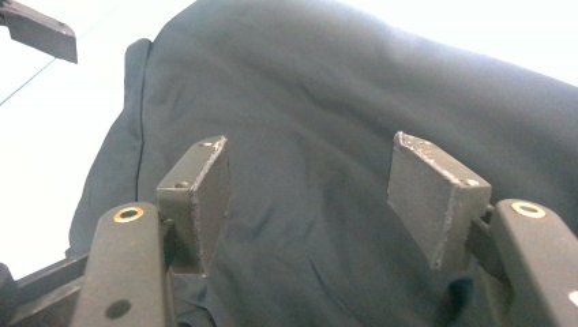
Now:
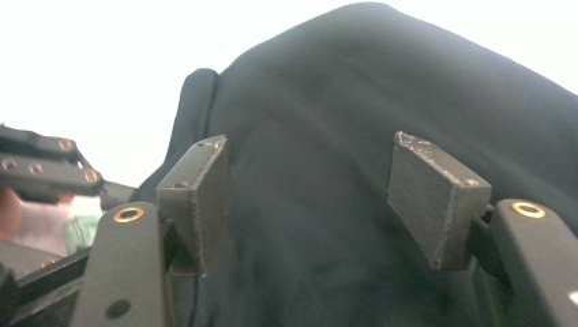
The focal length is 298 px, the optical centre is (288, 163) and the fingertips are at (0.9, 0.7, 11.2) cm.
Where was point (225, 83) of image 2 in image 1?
[160, 51]
